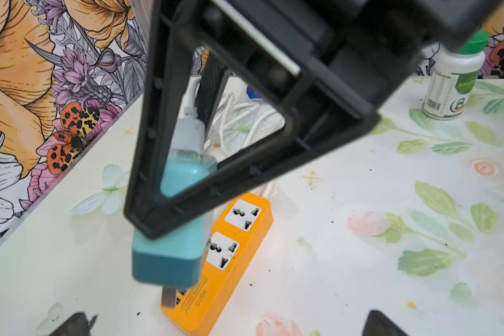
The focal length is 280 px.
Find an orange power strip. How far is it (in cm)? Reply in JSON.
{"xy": [242, 226], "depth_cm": 32.5}
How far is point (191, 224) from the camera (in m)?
0.099
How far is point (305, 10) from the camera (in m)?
0.061
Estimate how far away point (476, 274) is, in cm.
27.1
